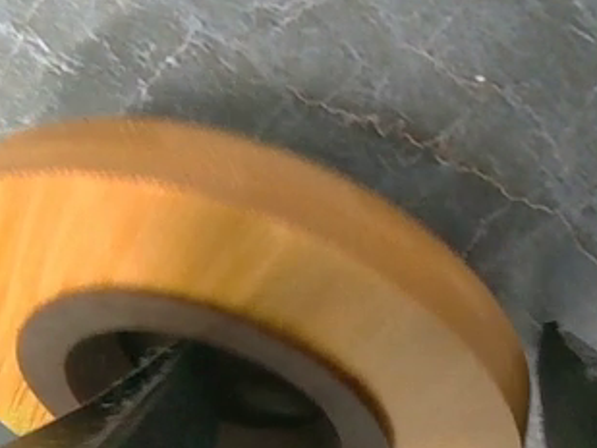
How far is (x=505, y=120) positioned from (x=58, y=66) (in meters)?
0.07

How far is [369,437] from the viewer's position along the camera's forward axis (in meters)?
0.13

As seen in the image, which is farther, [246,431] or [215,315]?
[246,431]

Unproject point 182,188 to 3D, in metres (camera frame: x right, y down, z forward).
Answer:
(-0.015, -0.005, 0.111)

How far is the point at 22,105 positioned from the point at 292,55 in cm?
4.7

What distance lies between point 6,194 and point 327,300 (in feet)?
0.15

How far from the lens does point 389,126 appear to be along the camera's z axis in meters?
0.14

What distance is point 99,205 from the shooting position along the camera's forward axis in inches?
4.54

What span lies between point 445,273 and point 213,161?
1.43 inches

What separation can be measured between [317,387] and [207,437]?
2.4 centimetres

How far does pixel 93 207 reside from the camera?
116 millimetres

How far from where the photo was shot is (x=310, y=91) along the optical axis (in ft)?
0.44

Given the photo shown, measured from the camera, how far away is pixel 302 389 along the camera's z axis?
0.13 meters

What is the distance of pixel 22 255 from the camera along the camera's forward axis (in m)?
0.12

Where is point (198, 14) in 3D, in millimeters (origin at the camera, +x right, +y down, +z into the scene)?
(-15, -32, 132)

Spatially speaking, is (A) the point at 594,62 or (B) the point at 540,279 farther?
(B) the point at 540,279

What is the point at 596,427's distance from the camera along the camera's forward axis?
4.25 inches

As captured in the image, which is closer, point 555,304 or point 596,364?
point 596,364

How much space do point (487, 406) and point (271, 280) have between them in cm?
3.9

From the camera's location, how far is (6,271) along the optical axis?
12.8 cm

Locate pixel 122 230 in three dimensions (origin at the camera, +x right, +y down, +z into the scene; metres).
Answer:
(-0.024, 0.001, 0.117)
